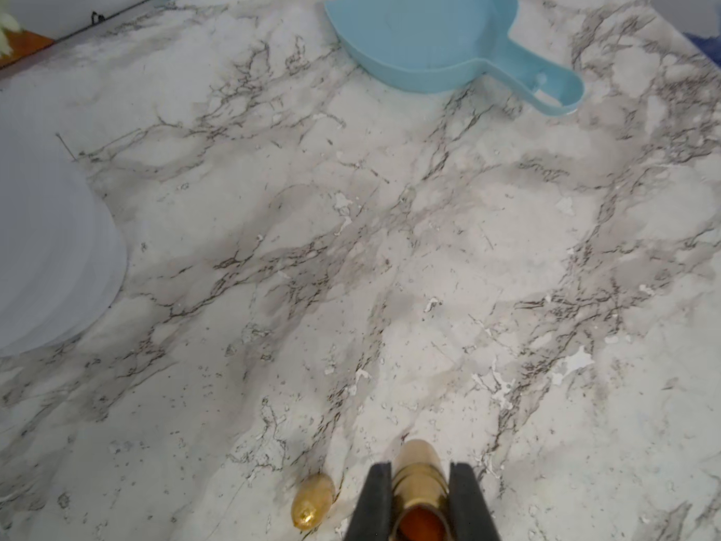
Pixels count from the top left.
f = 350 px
Operator: For this image, is the camera closer to the surface at 687,112 or not, when compared with the gold lipstick at 419,495? Write 1 for yes and 0 for no.
Robot: 0
Operator: What is the true 3D distance from the gold lipstick at 419,495 to the surface at 693,473? Answer in meters.
Robot: 0.238 metres
Operator: What is the distance between the camera and the surface at 595,378? Answer in meters.
Robot: 0.207 metres from the camera.
Operator: The surface at 143,403 is how far from the surface at 687,112? Answer in meters.
Robot: They're about 0.447 metres apart.
Operator: how far is it the surface at 234,425 to the surface at 330,404
Answer in meters.
Robot: Estimated: 0.054 metres.
